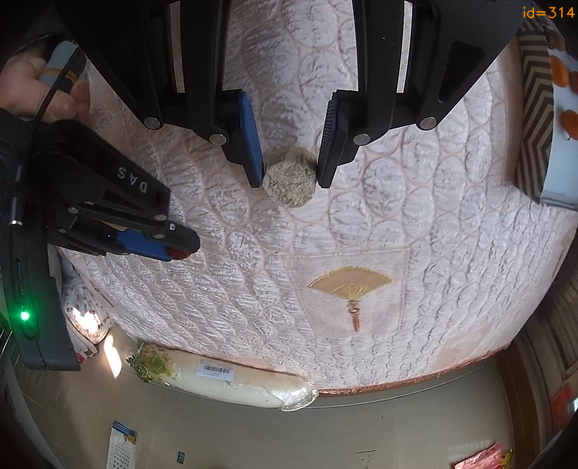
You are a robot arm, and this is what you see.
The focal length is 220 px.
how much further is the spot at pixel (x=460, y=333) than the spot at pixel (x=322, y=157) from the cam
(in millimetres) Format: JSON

{"answer_mm": 138}

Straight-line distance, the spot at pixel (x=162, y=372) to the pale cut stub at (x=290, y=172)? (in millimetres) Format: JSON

{"answer_mm": 360}

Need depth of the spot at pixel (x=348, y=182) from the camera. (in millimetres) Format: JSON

{"answer_mm": 141}

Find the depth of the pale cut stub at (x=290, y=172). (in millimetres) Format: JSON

{"answer_mm": 112}

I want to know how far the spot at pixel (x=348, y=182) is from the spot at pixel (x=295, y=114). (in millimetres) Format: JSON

{"answer_mm": 55}

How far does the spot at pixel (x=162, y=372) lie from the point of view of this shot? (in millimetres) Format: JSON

{"answer_mm": 259}

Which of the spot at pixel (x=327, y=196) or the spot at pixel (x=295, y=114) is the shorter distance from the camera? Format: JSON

{"answer": "spot at pixel (x=295, y=114)"}

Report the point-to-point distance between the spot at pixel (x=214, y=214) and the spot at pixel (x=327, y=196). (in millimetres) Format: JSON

{"answer_mm": 86}

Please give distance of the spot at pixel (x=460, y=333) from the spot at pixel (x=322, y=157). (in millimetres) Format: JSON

{"answer_mm": 336}

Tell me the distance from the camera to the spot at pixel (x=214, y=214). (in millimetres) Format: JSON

{"answer_mm": 163}

